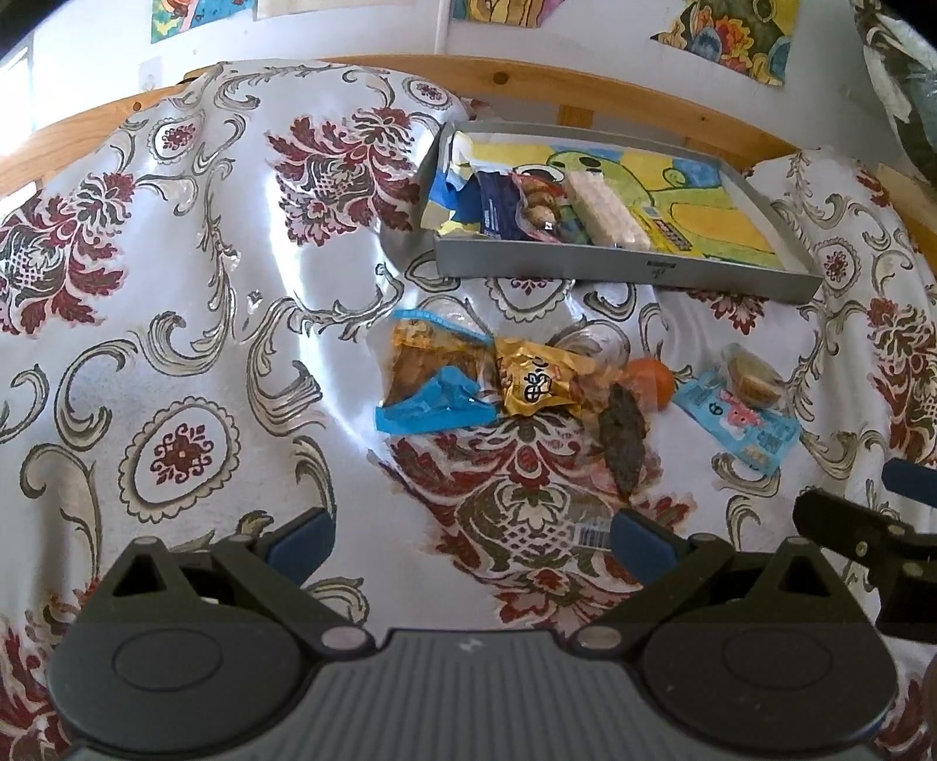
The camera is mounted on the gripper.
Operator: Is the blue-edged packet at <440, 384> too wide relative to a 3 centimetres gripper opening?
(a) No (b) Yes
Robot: (b)
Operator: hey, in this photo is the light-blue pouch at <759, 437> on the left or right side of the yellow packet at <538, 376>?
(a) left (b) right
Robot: (b)
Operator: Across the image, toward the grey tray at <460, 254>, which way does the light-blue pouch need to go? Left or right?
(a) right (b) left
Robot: (b)
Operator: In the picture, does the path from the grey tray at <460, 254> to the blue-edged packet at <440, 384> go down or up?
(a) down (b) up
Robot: (a)
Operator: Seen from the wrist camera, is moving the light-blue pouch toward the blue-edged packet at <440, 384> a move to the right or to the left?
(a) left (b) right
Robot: (a)
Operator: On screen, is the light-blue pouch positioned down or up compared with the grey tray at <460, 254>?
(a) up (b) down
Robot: (b)
